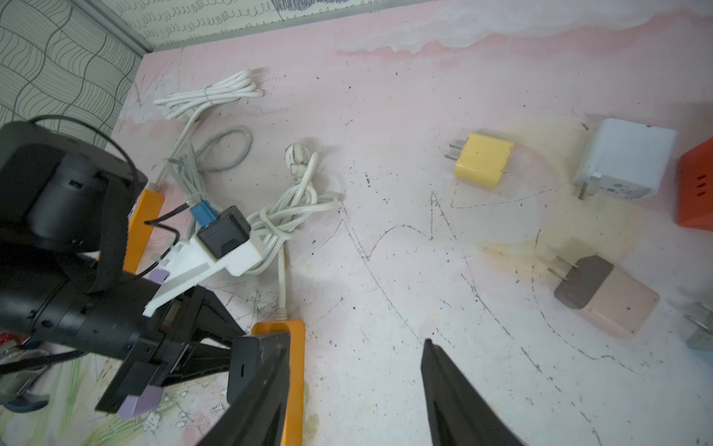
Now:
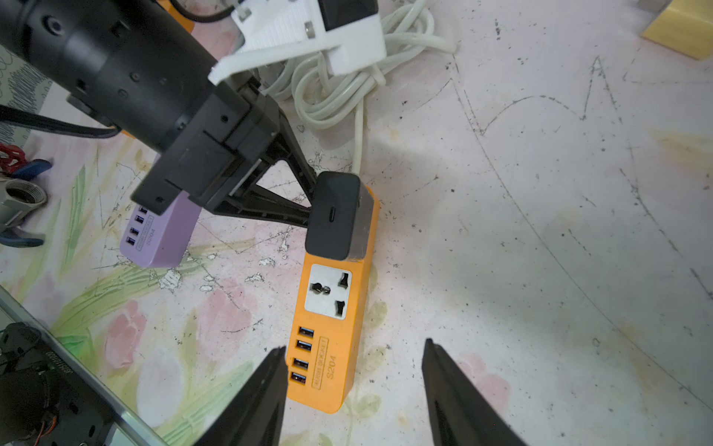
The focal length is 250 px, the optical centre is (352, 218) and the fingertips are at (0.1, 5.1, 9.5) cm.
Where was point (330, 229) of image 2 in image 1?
[242, 382]
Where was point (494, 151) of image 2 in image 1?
[378, 272]
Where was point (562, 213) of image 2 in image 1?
[430, 315]
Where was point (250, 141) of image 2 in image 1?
[169, 352]
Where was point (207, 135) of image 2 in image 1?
[139, 361]
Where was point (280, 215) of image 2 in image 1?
[216, 368]
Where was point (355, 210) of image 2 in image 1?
[257, 364]
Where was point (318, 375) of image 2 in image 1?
out of view
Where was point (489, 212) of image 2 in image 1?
[381, 322]
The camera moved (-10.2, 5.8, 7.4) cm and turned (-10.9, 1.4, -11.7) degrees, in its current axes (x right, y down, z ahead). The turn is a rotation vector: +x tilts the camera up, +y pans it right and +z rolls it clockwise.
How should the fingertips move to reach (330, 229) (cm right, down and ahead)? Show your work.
Same point in image 1: (242, 382)
Lens distortion: small
Corrected for the turn = (242, 382) rotated by (10.9, -1.4, 11.7) degrees = (221, 299)
Parallax in x = 221 - 330 = -109 px
Pixels from centre = 221 - 352 = -131 px
Depth = (focal length * move right - pixels from centre * move ahead) / parallax = (250 * (-10.2) - (-131) * 7.4) / (-109) = (-2550 - (-969.4)) / (-109) = -1580.6 / (-109) = 14.5 cm
Right of the camera = (x - centre x) * depth / focal length = (330 - 352) * 14.5 / 250 = -1.3 cm
Down from the camera = (y - centre y) * depth / focal length = (229 - 218) * 14.5 / 250 = 0.6 cm
From the fingertips = (right, down, depth) - fingertips = (-1.3, 0.6, 14.5) - (0.1, 5.1, 9.5) = (-1.4, -4.5, 5.0) cm
Is that point where the fingertips would close? no
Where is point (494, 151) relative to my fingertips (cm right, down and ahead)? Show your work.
Same point in image 1: (378, 272)
Lens distortion: small
Corrected for the turn = (378, 272) rotated by (10.9, -1.4, 11.7) degrees = (365, 227)
Parallax in x = 365 - 494 = -129 px
Pixels from centre = 365 - 352 = 13 px
Depth = (focal length * move right - pixels from centre * move ahead) / parallax = (250 * (-10.2) - 13 * 7.4) / (-129) = (-2550 - 96.2) / (-129) = -2646.2 / (-129) = 20.5 cm
Right of the camera: about 11.6 cm
Down from the camera: about -5.1 cm
From the fingertips = (right, down, depth) - fingertips = (11.6, -5.1, 20.5) - (0.1, 5.1, 9.5) = (11.5, -10.2, 11.0) cm
Is that point where the fingertips would close? no
